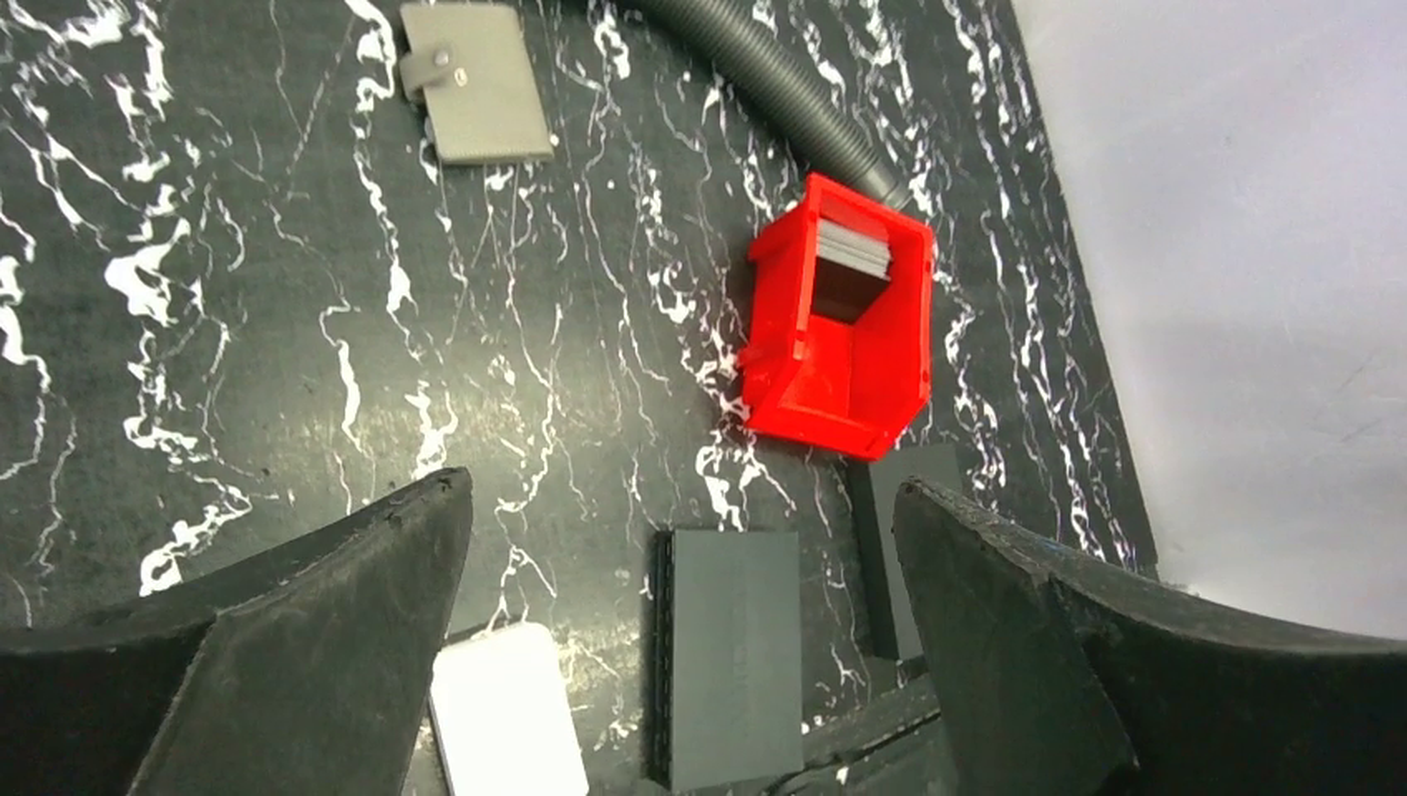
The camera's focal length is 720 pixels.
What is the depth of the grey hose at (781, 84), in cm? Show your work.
True span ≈ 4.4 cm
Endpoints: (761, 108), (799, 65)
Apparent span = √((799 − 761)² + (108 − 65)²) = 57 px
Distance = focal length × true span ÷ apparent span = 720 × 4.4 ÷ 57 = 55.6 cm
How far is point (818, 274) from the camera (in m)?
0.542
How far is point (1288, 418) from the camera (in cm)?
67.1
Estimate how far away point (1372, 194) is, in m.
0.601
